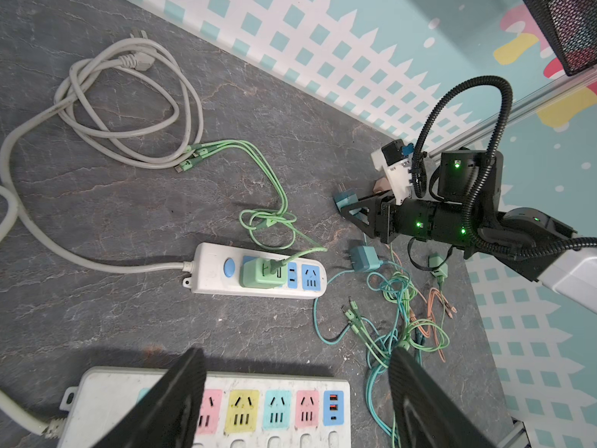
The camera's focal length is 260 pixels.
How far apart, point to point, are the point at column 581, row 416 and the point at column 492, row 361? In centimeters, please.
Looks like 16.8cm.
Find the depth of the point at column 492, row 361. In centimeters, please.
Approximately 67.3cm.
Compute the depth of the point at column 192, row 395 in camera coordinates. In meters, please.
The depth is 0.086m.
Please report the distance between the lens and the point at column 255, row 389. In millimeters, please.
It's 282mm away.
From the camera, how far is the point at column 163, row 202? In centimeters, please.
31.2cm, roughly.
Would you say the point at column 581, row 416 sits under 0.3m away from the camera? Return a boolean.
False
